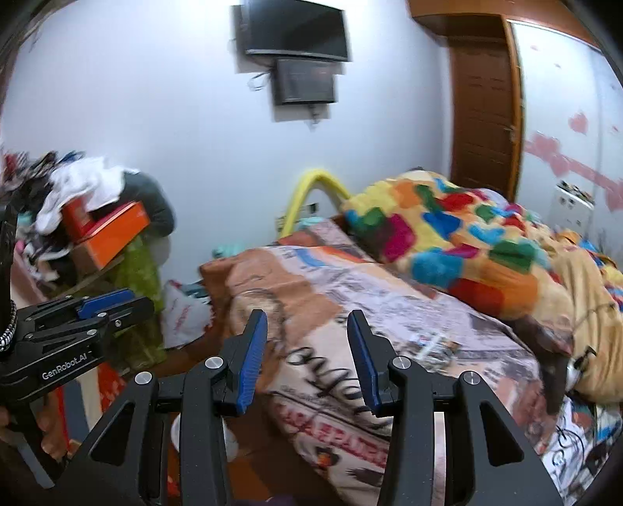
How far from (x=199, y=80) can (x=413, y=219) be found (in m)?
1.16

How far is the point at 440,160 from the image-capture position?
245.6 centimetres

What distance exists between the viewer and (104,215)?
22.05 inches

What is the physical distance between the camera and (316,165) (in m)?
1.48

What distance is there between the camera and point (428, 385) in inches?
2.50

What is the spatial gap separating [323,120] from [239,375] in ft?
5.16

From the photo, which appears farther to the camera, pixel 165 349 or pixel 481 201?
pixel 165 349

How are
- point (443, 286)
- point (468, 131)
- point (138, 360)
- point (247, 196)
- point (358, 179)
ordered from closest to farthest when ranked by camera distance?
point (443, 286) → point (138, 360) → point (247, 196) → point (358, 179) → point (468, 131)

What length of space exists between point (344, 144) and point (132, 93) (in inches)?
53.17

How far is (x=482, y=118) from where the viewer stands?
1848 mm

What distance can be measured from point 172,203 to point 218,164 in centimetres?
30.8

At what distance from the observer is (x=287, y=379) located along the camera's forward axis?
41.9 cm

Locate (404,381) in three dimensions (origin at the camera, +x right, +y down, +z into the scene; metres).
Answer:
(0.031, 0.042, 0.067)

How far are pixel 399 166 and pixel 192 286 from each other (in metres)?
1.92

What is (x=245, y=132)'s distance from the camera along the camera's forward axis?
1127 mm

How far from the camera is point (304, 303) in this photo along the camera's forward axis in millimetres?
556

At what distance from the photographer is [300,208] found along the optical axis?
1468 millimetres

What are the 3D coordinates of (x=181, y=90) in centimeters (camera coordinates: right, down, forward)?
(-60.9, -78.1, 83.2)

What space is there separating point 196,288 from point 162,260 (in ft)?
0.83

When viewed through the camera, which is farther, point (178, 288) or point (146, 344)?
point (178, 288)

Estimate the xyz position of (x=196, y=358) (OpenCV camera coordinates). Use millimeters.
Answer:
(-523, 481, 934)

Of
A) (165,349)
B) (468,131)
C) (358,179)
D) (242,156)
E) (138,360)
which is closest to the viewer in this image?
(138,360)

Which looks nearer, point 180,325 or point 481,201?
point 481,201
